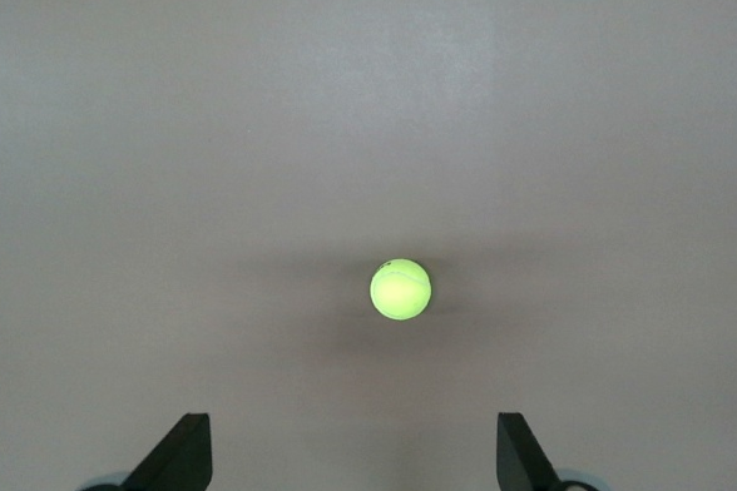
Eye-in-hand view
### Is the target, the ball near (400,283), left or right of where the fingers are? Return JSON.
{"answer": "right"}

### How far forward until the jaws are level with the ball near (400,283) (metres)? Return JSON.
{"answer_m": 0.339}

